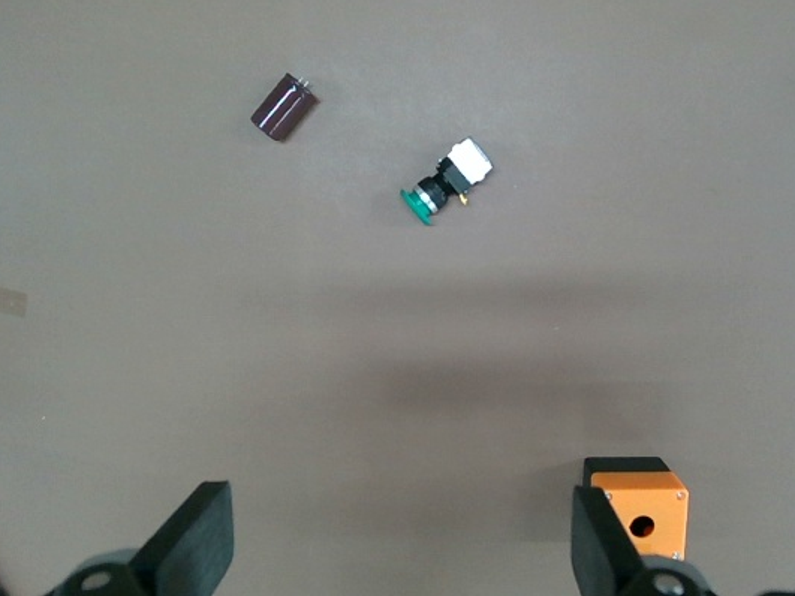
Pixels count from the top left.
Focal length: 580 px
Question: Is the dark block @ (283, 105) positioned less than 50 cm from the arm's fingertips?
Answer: yes

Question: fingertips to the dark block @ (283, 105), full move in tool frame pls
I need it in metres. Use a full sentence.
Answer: The hand-frame displacement from the fingertips to the dark block @ (283, 105) is 0.121 m left, 0.173 m up and 0.343 m forward.

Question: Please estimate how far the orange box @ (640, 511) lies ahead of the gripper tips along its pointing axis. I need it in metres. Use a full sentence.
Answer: Measured along the approach axis, the fingertips are short of the orange box @ (640, 511) by 0.317 m.

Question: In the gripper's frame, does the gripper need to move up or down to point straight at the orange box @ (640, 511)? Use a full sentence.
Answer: To aim directly at the orange box @ (640, 511), the end effector must shift, in its own frame, down.

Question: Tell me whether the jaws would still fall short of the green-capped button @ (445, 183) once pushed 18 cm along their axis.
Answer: yes

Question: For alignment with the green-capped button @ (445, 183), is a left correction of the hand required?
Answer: no

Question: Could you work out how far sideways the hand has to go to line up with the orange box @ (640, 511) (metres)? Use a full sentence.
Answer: I need to move sideways to line up with the orange box @ (640, 511), and the move is 0.183 m right.

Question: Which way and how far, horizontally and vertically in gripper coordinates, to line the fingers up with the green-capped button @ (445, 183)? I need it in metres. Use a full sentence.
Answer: In the gripper's frame, pointing the fingers straight at the green-capped button @ (445, 183) calls for a shift of 0.014 m right and 0.109 m up.

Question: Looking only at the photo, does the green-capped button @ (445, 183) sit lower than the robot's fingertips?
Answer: No.

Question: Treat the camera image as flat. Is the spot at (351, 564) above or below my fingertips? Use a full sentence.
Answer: In the camera image, the spot at (351, 564) is below the fingertips.

